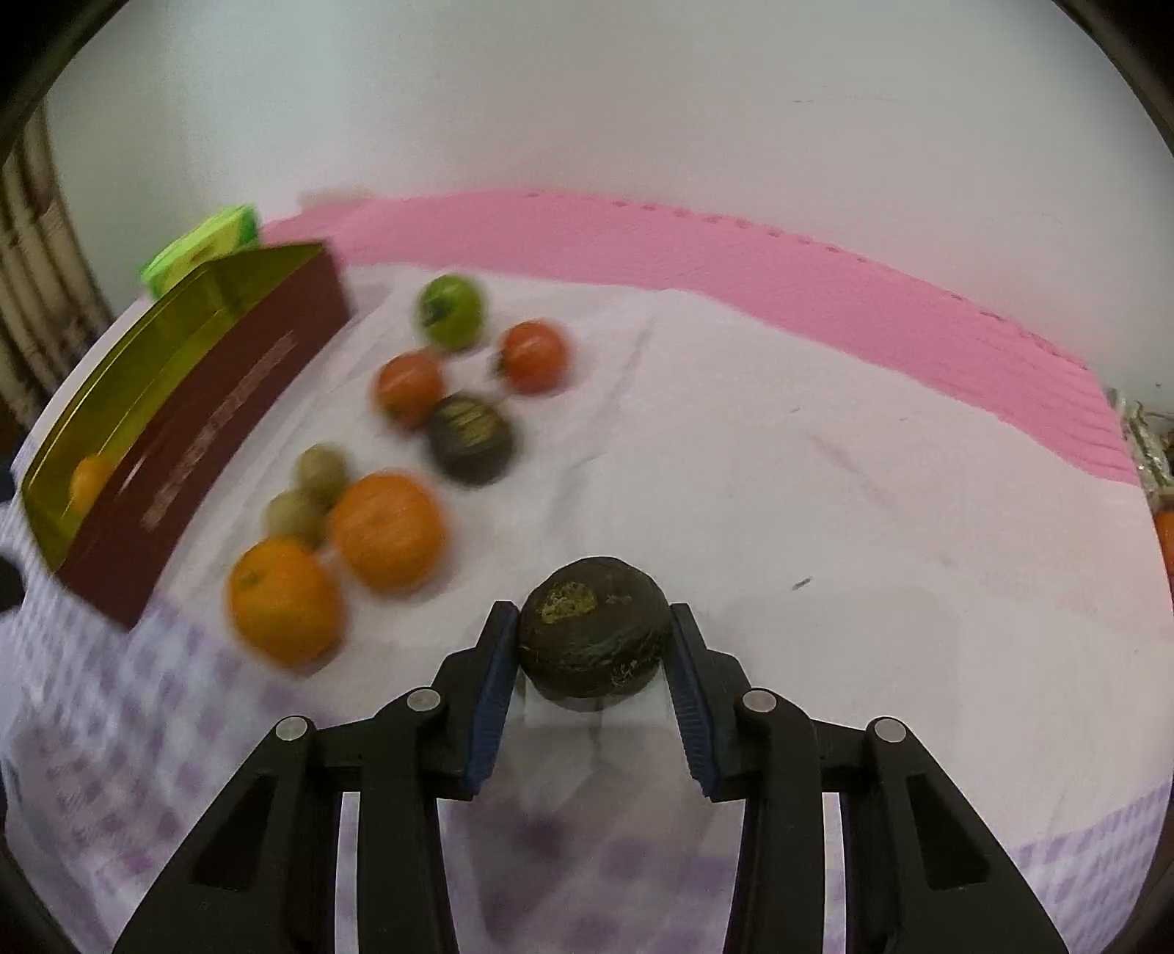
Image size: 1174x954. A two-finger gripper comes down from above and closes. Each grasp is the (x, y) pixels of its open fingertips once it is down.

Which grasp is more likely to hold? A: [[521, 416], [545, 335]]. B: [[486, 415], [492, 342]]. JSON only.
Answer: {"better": "A", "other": "slips"}

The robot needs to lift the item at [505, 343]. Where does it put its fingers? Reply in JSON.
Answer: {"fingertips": [[459, 368], [614, 374]]}

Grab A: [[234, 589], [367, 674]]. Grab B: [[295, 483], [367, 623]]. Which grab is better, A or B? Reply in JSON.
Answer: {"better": "A", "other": "slips"}

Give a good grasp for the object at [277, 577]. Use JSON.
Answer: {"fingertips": [[244, 545], [331, 738]]}

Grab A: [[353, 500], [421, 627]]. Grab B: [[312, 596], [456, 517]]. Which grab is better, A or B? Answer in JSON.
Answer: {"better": "A", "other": "blocked"}

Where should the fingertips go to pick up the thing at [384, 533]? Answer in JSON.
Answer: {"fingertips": [[329, 534], [481, 552]]}

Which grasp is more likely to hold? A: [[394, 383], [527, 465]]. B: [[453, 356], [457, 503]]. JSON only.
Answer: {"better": "A", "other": "blocked"}

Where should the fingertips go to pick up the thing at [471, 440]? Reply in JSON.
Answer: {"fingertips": [[362, 414], [542, 443]]}

